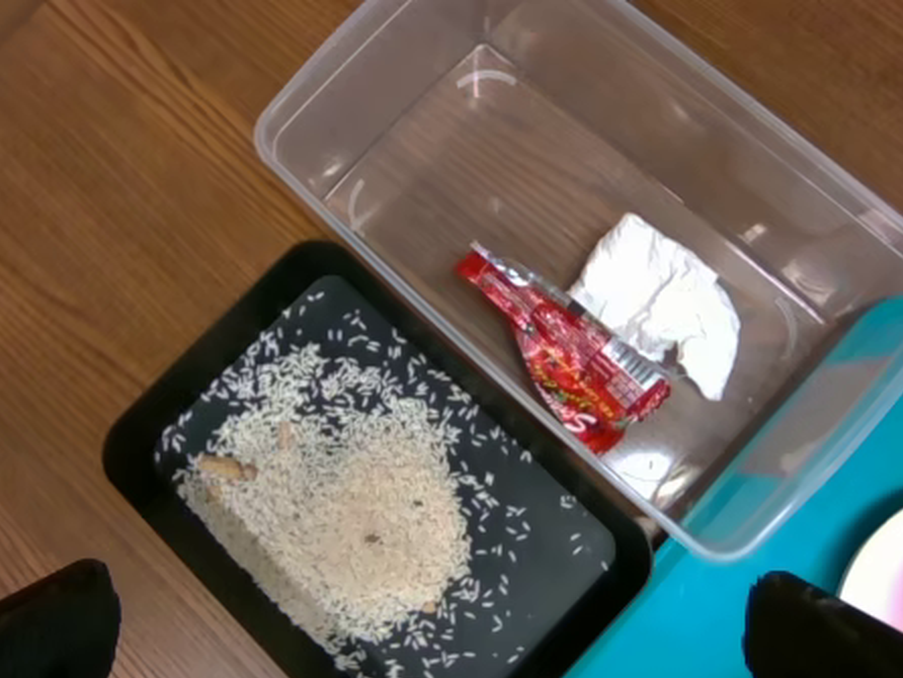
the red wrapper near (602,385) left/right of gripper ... right
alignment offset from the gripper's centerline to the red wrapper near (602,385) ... 0.091m to the right, 0.095m down
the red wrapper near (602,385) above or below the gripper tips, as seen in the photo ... above
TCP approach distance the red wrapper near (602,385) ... 0.248m
